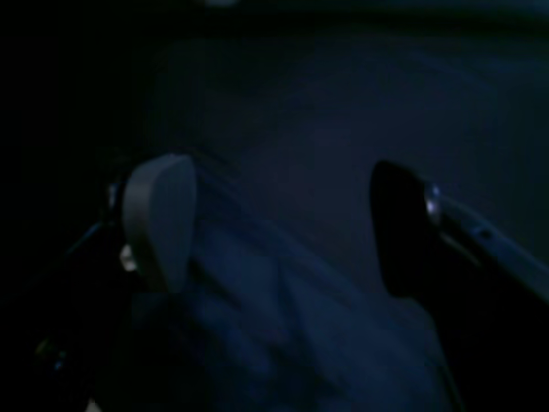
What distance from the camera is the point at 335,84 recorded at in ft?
1.074

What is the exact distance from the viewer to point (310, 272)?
0.918ft

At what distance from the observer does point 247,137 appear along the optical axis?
1.059 feet

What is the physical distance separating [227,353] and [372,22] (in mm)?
368

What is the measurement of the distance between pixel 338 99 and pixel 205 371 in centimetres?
28.5

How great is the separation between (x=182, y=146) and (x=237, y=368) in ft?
0.718

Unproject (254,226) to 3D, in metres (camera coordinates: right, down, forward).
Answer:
(-0.019, 0.019, 0.298)

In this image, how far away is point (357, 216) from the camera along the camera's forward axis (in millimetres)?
288

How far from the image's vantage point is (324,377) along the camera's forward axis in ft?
0.833

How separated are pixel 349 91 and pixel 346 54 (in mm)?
45

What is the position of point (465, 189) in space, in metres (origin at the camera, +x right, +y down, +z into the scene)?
(0.173, -0.015, 0.282)

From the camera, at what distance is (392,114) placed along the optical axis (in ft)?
1.020

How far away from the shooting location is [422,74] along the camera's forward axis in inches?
12.56

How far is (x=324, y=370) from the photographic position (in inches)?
10.05

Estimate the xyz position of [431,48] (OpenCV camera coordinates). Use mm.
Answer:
(164, -165, 325)

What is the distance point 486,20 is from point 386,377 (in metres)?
0.362

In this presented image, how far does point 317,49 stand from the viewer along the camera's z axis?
1.119ft
